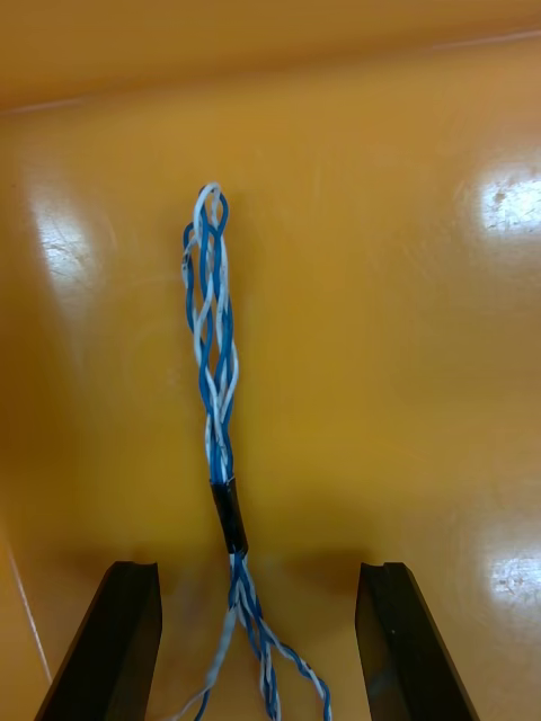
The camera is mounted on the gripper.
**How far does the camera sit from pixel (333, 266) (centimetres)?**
roughly 9.4 centimetres

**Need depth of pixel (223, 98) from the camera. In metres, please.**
roughly 0.088 metres

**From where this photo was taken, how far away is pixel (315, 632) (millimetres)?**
roughly 113 millimetres

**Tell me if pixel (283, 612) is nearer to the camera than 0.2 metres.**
yes

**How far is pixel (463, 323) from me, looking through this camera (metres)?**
roughly 0.097 metres

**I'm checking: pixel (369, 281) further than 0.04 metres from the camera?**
yes

